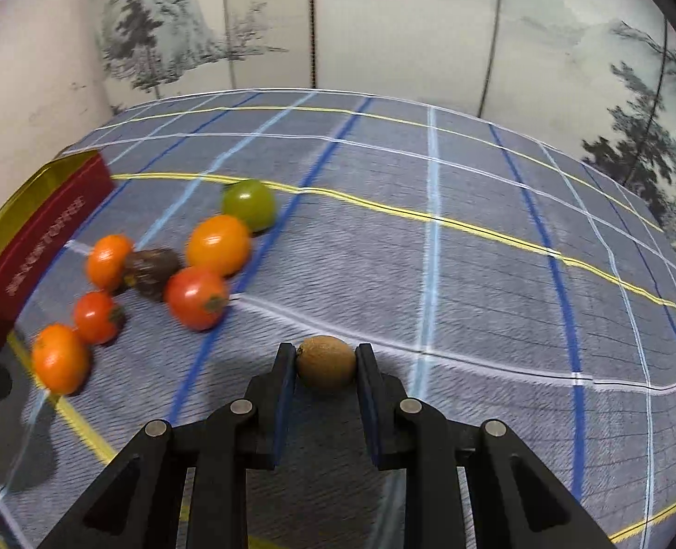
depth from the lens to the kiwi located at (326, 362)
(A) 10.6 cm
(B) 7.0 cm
(A) 10.6 cm
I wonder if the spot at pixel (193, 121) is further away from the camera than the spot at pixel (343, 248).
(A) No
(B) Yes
(B) Yes
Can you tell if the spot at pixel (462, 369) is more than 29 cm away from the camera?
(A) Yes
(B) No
(B) No
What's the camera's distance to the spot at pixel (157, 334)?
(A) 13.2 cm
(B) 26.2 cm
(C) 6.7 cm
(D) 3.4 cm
(A) 13.2 cm
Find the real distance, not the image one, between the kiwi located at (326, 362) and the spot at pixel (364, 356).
1.5 cm
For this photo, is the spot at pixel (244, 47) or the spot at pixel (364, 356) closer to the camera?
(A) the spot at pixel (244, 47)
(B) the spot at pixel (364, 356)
(B) the spot at pixel (364, 356)
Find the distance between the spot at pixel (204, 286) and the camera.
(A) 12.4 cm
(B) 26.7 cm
(A) 12.4 cm
